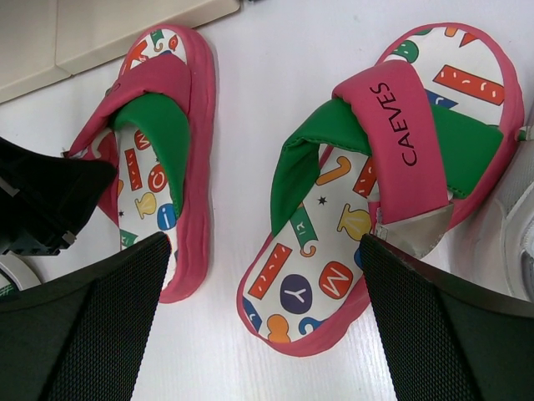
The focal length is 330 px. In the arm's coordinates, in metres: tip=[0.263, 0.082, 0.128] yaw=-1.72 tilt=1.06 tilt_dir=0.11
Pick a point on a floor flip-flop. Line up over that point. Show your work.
Floor flip-flop: pixel (435, 119)
Where the gripper would land: (312, 241)
Offset right in the picture: about 0.077 m
Offset up in the picture: about 0.066 m
Picture right, in the arm's axes = (cos(yaw), sin(yaw)) = (cos(-1.72), sin(-1.72)) = (-0.149, -0.989)
Picture up, in the arm's axes = (-sin(yaw), cos(yaw)) = (0.989, -0.149)
Move = offset right * picture right + offset up * picture up = 0.077 * (-0.149, -0.989) + 0.066 * (0.989, -0.149) = (0.054, -0.086) m
Target = tip + move = (0.263, 0.082) + (0.054, -0.086) = (0.317, -0.004) m
Distance to move = sqrt(0.054^2 + (-0.086)^2) = 0.102 m
Lined up already (within 0.02 m)? 0.102 >= 0.02, so no
